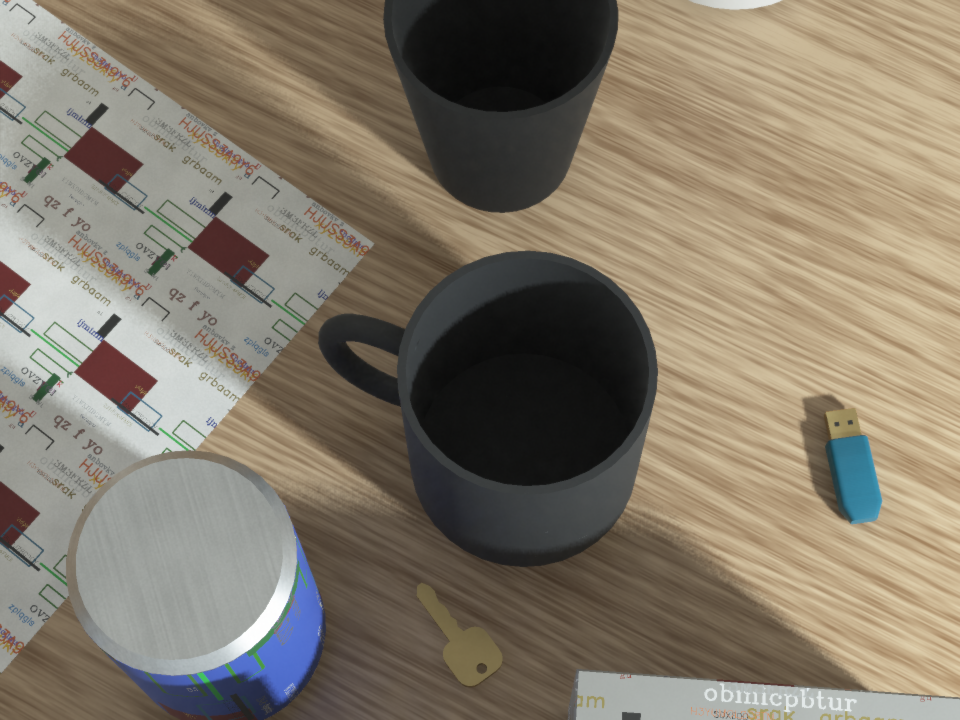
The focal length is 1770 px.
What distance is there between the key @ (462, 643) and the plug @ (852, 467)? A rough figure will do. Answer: That's roughly 163 mm.
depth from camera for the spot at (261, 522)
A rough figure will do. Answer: That's 568 mm.
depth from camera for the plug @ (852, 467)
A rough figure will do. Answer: 678 mm.
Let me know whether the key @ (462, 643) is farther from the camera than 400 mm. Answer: yep
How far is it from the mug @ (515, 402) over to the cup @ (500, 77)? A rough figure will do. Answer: I'd say 142 mm.
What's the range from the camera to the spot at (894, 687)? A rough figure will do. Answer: Close to 657 mm.
